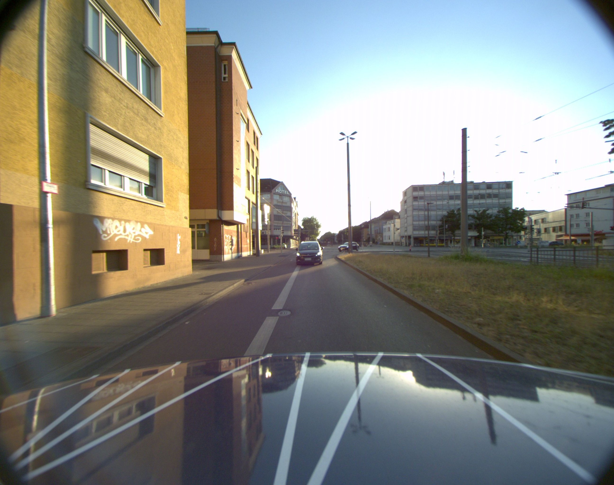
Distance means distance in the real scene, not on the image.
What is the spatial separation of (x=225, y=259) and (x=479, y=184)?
3108 inches

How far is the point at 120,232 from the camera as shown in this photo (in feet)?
20.3

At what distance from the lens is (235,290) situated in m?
7.75

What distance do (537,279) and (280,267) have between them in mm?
12318

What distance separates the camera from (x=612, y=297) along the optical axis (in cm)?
526

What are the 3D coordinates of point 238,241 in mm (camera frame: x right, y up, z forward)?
(-6758, 318, 20868)

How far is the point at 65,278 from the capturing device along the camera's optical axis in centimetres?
479

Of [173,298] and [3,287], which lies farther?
[173,298]

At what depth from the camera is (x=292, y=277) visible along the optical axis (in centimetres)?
1042

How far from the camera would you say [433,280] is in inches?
328

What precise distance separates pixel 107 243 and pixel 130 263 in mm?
948

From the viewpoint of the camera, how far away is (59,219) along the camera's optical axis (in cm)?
470

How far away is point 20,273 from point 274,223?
5828cm

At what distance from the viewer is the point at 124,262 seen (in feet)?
20.8

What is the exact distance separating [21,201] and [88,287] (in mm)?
2196

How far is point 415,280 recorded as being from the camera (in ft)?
27.7

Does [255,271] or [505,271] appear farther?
[255,271]

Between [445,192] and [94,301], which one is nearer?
[94,301]

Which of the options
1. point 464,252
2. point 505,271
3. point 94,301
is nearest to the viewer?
point 94,301

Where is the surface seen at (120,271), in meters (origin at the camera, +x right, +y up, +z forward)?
(-5.50, -0.79, 6.33)

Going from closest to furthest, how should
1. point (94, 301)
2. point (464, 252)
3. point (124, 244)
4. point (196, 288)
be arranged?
1. point (94, 301)
2. point (124, 244)
3. point (196, 288)
4. point (464, 252)

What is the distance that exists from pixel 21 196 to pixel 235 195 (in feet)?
45.0

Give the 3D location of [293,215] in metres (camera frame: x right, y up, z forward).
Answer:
(-4.84, 9.68, 70.33)
